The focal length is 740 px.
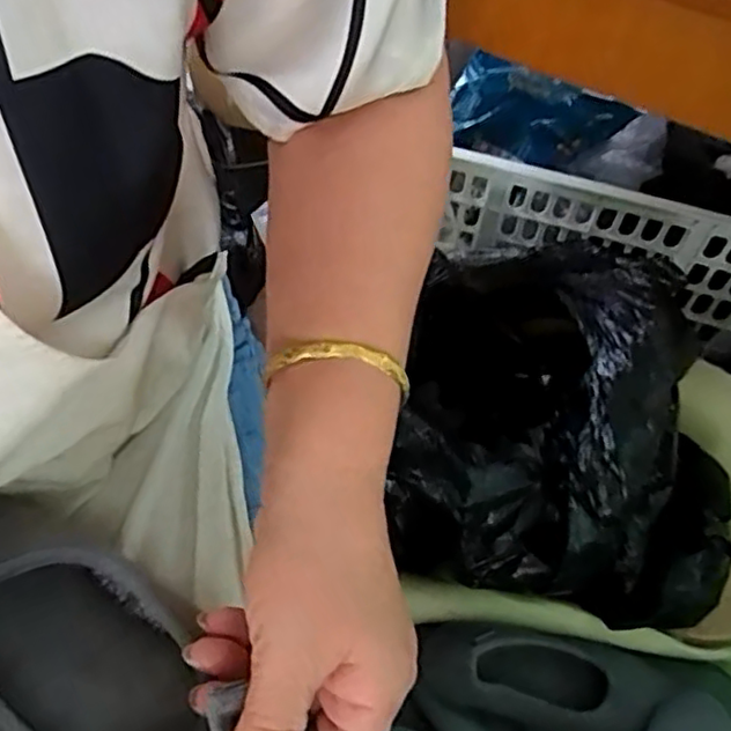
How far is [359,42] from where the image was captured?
283 millimetres

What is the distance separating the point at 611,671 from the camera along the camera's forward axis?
664 mm

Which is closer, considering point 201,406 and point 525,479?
point 201,406

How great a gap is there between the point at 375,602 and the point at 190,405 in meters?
0.19

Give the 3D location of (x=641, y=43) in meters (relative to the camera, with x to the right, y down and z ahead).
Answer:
(0.196, -0.227, 0.548)

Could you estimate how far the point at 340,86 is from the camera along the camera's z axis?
0.971ft

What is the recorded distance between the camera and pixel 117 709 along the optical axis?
29.9 centimetres

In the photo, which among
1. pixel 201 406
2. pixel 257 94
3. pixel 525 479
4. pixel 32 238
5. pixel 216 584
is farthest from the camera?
pixel 525 479

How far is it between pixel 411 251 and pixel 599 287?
412mm

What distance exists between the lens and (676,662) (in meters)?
0.68

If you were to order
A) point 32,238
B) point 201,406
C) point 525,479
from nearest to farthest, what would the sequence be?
point 32,238
point 201,406
point 525,479

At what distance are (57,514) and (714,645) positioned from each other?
0.61m

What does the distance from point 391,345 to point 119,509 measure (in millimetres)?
171

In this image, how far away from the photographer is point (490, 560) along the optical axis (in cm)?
63.1

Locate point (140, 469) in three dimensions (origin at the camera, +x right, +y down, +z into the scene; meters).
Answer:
(-0.116, 0.055, 0.379)

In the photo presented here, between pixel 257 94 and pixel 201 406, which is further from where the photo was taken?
pixel 201 406

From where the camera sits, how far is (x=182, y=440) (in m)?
0.40

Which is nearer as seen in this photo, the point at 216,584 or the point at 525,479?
the point at 216,584

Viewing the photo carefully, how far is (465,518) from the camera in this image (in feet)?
1.95

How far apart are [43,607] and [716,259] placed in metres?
0.79

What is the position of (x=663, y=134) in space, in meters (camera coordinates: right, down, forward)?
(0.359, -0.273, 0.918)

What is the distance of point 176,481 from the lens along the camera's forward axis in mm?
380

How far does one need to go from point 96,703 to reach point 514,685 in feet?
1.46
